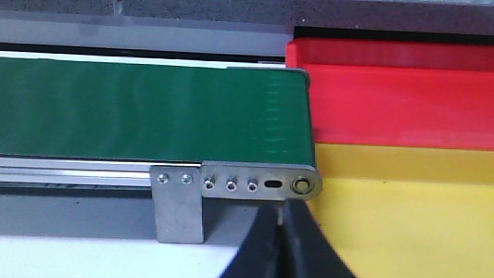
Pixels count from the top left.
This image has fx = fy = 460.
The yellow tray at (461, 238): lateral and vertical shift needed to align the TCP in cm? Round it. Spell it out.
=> Right thirteen centimetres / down fourteen centimetres
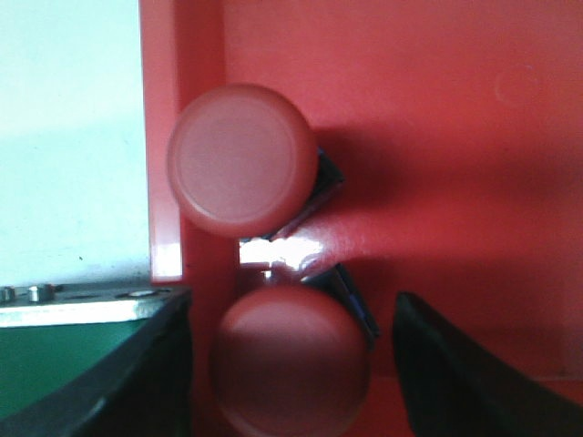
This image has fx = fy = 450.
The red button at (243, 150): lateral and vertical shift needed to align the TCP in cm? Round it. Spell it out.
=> Left one centimetre / up five centimetres
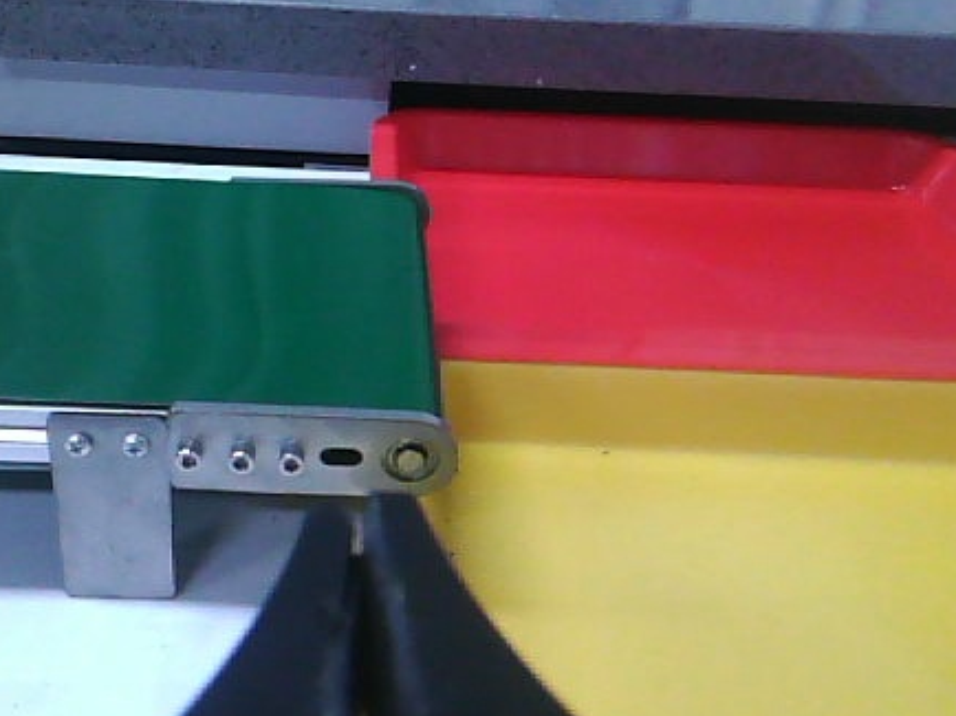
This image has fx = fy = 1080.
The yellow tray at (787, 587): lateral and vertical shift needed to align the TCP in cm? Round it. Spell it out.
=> Right thirteen centimetres / down fourteen centimetres
